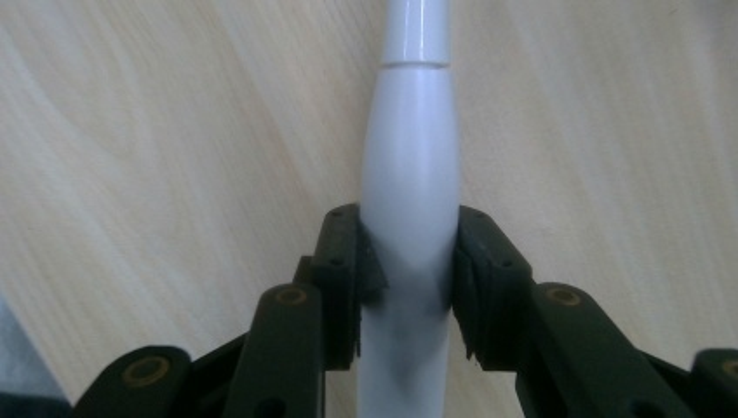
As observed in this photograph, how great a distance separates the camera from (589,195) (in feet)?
0.43

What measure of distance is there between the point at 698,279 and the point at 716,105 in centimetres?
6.2

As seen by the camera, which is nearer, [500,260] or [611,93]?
[500,260]

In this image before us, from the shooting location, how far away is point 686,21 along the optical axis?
0.412 feet

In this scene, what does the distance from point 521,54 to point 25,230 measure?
18.0 centimetres

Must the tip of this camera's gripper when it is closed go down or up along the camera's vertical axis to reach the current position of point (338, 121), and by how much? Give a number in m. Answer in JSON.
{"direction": "up", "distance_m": 0.036}

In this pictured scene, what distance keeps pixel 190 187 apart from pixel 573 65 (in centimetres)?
13.6

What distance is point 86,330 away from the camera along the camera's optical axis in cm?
13.5

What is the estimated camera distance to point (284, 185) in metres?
0.13

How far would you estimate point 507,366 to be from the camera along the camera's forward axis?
7.6cm

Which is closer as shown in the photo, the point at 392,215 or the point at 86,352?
the point at 392,215

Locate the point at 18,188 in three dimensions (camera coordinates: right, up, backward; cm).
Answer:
(-11.9, 0.7, -12.8)

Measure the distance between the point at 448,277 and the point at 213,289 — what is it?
0.09m

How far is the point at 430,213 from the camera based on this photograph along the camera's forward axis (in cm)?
8.5

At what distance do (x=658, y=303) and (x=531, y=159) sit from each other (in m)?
0.07

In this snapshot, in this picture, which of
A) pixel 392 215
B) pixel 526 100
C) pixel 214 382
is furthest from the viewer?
pixel 526 100

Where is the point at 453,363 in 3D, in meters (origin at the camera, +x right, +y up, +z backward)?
(0.031, -0.057, -0.139)

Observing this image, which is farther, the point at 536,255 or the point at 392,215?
the point at 536,255

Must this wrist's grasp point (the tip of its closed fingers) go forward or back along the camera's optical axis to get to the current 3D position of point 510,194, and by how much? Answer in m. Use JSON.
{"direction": "forward", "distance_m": 0.019}

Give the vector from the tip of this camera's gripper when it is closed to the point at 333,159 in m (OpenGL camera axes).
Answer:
(-0.021, 0.023, -0.017)

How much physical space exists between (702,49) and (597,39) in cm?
3.6

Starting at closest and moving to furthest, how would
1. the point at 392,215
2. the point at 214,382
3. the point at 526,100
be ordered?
the point at 214,382 → the point at 392,215 → the point at 526,100

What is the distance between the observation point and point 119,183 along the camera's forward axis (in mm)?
129

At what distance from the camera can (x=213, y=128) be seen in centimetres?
12.7

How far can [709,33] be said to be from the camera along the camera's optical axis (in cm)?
12.6

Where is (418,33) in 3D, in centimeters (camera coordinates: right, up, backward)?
(1.1, 3.8, -8.3)

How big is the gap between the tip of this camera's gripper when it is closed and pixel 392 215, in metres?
0.03
